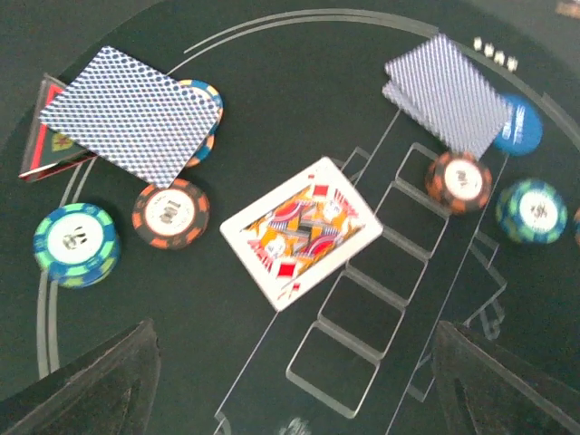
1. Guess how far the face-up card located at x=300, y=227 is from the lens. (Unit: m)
0.219 m
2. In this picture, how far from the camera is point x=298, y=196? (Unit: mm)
225 mm
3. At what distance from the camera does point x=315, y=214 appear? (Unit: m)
0.223 m
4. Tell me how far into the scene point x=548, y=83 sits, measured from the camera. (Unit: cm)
28.7 cm
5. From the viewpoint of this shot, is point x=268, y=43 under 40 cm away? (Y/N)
Y
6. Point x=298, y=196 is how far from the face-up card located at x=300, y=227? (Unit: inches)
0.8 in
